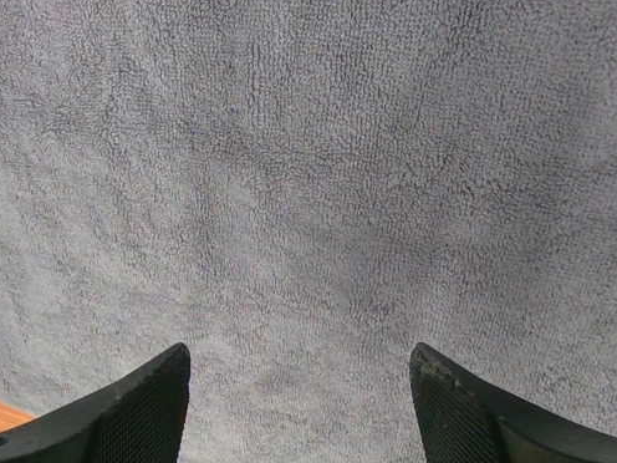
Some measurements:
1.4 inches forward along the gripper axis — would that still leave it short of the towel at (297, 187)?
yes
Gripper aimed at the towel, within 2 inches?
yes
